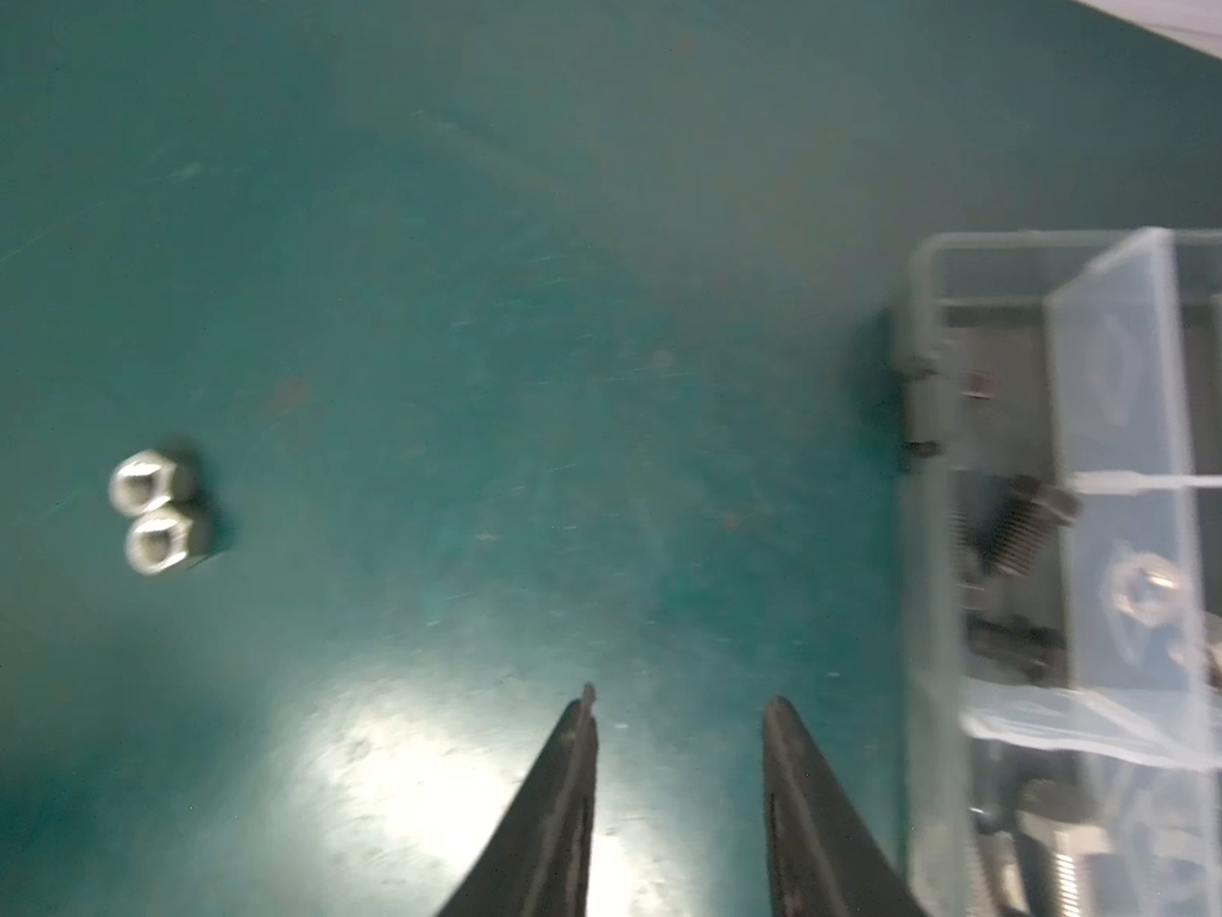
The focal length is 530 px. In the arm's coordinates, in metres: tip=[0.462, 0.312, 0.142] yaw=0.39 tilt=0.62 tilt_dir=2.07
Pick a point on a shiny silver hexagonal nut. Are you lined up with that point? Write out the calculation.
Shiny silver hexagonal nut: at (171, 534)
Going straight down, the gripper lands at: (686, 609)
Offset right in the picture ≈ -0.219 m
Offset up in the picture ≈ 0.028 m
Picture right, in the arm's axes = (cos(yaw), sin(yaw)) = (cos(0.39), sin(0.39)) = (0.925, 0.380)
Picture up, in the arm's axes = (-sin(yaw), cos(yaw)) = (-0.380, 0.925)
Move = offset right * picture right + offset up * picture up = -0.219 * (0.925, 0.380) + 0.028 * (-0.380, 0.925) = (-0.213, -0.057) m
Goal = tip + move = (0.462, 0.312) + (-0.213, -0.057) = (0.249, 0.255) m
Length of the move = sqrt((-0.213)^2 + (-0.057)^2) = 0.220 m
Lined up (within 0.02 m)? 0.220 >= 0.02, so no
